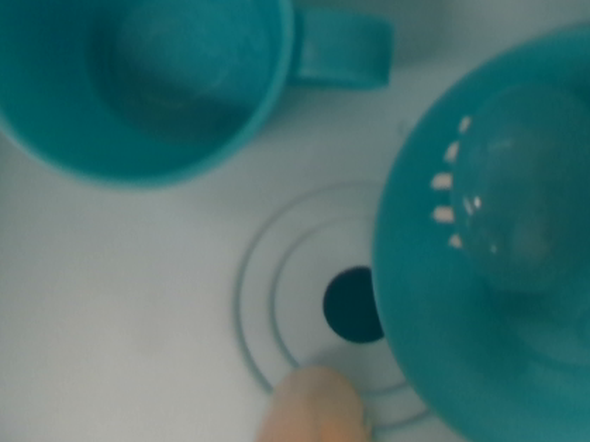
Give a pixel on the teal mug, and its distance along the optical axis in inches.
Answer:
column 128, row 24, 8 in
The pale sink @ column 93, row 348: more than 4 in from the lens or not? (yes/no)
Answer:
Yes
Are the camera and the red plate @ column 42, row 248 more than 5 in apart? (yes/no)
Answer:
Not in view
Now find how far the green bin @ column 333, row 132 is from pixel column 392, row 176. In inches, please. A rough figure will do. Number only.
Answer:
Not in the image
So how far away from us is pixel column 552, row 80 in this picture, in inches? A rough figure will do. Number only.
Answer:
7
what is distance of pixel column 503, row 242 to the camera
In inches, please. A rough figure will do. Number only.
Answer:
6
Locate the drain with one point.
Answer:
column 354, row 303
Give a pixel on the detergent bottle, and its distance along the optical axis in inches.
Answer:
Can't see any detergent bottle
Give the pixel coordinates of a teal bowl.
Answer:
column 586, row 404
